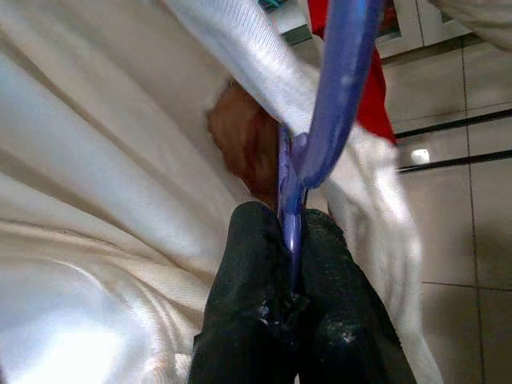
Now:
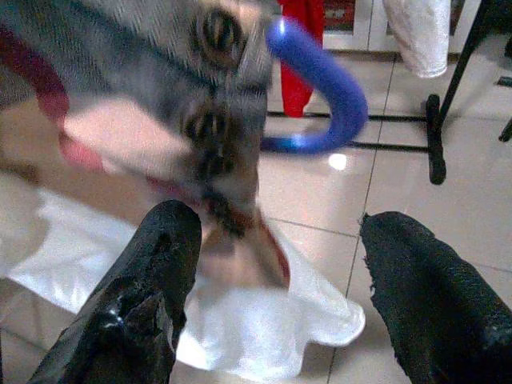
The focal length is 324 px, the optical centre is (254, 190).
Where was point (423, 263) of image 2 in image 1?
on the gripper
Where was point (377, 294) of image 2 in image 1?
on the gripper
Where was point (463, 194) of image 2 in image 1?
out of view
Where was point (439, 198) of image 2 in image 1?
out of view
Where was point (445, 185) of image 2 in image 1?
out of view
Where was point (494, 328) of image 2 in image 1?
on the gripper
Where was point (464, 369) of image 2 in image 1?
on the gripper
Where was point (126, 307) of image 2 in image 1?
on the gripper
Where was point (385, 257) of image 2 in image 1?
on the gripper
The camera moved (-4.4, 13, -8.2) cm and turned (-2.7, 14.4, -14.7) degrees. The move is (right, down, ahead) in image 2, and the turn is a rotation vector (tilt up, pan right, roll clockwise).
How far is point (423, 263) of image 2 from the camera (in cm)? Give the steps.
Match in image 1: it moves with the camera, so can't triangulate
Estimated depth: about 7.1 cm
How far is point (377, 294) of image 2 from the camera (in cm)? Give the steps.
Match in image 1: it moves with the camera, so can't triangulate
Estimated depth: about 9.2 cm
